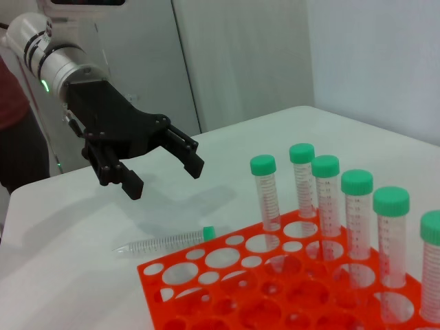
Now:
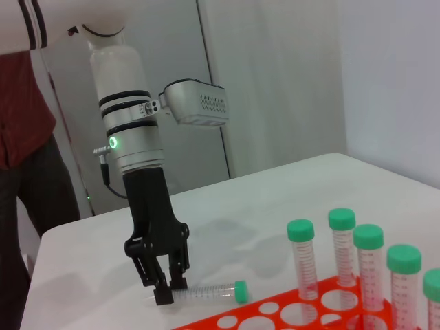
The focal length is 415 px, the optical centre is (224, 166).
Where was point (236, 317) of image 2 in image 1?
[203, 249]
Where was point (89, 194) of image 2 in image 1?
[59, 161]
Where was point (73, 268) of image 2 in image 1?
[44, 222]
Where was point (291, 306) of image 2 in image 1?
[255, 237]
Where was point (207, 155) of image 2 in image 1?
[179, 117]
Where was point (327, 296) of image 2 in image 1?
[289, 227]
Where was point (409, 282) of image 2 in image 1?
[361, 204]
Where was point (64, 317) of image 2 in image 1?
[37, 266]
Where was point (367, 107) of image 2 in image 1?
[332, 57]
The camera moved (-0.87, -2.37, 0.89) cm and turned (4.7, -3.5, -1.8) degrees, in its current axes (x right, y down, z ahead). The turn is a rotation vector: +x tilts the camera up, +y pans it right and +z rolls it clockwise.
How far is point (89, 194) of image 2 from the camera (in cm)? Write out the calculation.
Match in image 1: (59, 161)
Lens distortion: small
Without the rotation = (59, 161) rotated by (-4.7, 3.5, 1.8) degrees = (87, 190)
Disparity in y = 190 - 194 = -4 px, too small to triangulate
Depth ~ 256.2 cm
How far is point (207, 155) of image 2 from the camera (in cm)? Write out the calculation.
Match in image 1: (179, 117)
Lens distortion: small
Without the rotation = (179, 117) rotated by (-4.7, 3.5, 1.8) degrees = (206, 150)
Disparity in y = 150 - 155 = -5 px, too small to triangulate
Depth ~ 270.8 cm
